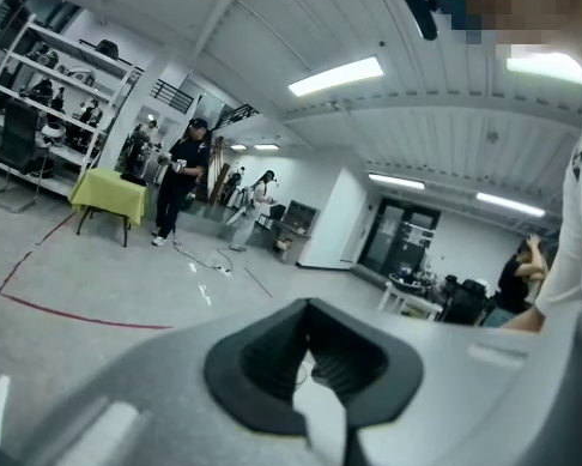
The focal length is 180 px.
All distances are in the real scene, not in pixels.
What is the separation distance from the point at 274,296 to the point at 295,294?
433mm

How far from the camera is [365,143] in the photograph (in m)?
3.341

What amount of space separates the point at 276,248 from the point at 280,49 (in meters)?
3.990

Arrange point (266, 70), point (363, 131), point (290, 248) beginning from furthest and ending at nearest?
point (290, 248), point (363, 131), point (266, 70)

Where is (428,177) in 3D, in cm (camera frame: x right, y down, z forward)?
(295.0, -112.4, 317.1)

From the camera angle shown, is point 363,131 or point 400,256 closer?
point 363,131

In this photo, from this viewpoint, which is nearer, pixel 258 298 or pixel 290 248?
pixel 258 298

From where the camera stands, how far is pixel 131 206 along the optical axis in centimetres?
153.3

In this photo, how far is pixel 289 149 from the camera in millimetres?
5151

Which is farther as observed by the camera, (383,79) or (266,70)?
(266,70)

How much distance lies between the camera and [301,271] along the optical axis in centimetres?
391.5

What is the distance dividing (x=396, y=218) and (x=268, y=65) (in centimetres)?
495.7

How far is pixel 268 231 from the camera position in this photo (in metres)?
4.420

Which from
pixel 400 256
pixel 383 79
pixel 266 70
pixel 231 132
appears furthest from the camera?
pixel 231 132

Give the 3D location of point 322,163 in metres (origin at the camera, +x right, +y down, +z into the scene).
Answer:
(0.794, -1.735, 4.246)

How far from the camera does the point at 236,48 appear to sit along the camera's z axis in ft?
6.091

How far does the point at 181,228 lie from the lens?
316.2 cm

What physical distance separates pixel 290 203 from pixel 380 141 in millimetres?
2575

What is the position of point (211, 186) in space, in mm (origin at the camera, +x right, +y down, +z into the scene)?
(-2591, -1470, 5448)

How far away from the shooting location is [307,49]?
1.594m

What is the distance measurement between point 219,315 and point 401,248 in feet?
15.926

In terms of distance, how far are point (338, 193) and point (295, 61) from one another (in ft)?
9.274

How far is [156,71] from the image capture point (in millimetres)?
1839
